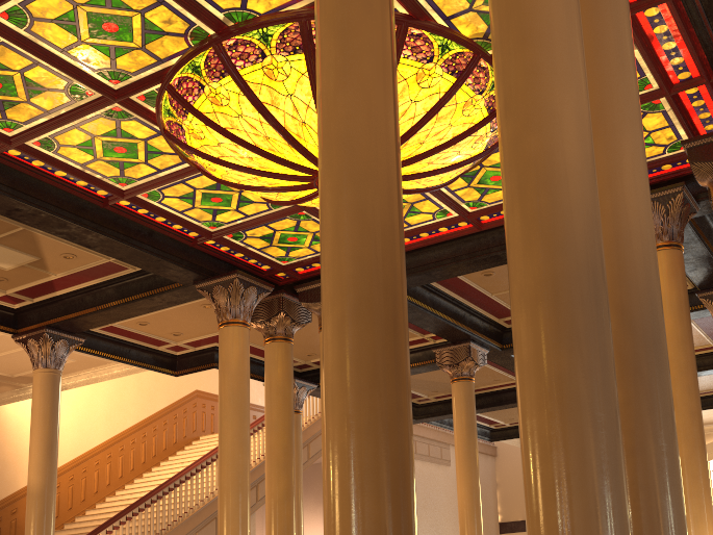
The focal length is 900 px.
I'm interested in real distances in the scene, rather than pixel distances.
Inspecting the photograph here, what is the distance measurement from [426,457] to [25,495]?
9872 mm

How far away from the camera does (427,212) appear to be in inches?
387

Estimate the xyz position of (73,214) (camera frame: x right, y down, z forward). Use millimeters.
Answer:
(-2719, -478, 9114)

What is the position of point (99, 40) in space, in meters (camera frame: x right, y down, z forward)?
(-1.85, -1.60, 6.94)

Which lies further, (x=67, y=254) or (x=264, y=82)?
(x=67, y=254)

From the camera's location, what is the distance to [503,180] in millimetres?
3403

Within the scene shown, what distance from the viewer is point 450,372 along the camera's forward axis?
13.5 metres

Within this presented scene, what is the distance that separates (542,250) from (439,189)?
6220 millimetres

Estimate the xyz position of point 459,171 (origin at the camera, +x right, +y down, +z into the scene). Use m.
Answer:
(0.93, -0.85, 8.31)

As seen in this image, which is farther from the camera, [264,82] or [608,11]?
[264,82]

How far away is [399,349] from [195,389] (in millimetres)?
18960

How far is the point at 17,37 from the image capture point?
6856 mm

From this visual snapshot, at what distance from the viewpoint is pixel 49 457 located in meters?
11.7

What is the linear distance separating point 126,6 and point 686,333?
219 inches

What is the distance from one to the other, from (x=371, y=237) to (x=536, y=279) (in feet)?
2.56

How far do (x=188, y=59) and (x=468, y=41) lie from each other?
6.71 ft

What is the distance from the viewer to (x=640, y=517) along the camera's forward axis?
3473 millimetres

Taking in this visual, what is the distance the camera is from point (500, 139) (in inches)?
136

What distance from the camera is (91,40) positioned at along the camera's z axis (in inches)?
273

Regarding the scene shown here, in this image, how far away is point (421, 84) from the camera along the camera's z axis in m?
6.97

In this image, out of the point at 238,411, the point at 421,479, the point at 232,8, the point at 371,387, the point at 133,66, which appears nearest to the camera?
the point at 371,387

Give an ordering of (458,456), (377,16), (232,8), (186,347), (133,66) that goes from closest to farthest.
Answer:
(377,16) → (232,8) → (133,66) → (458,456) → (186,347)

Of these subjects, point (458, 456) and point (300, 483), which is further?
point (300, 483)
